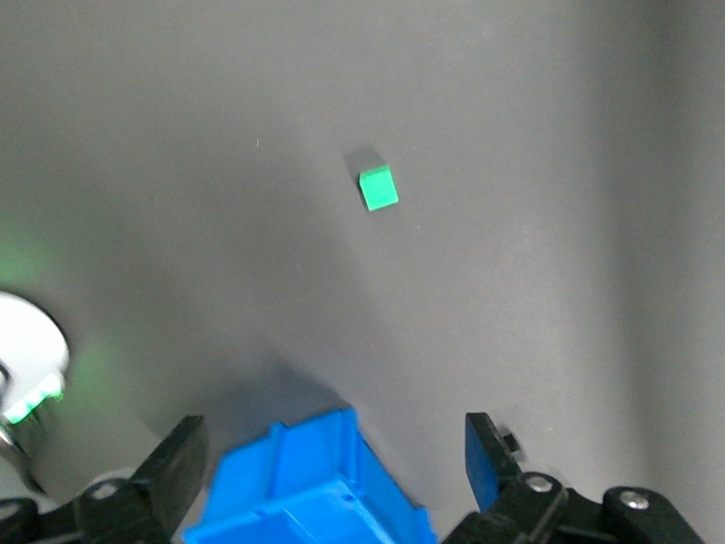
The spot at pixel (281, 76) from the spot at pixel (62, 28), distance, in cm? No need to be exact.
22
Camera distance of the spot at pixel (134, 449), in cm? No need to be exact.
72
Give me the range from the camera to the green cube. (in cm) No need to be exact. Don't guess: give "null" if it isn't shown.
50
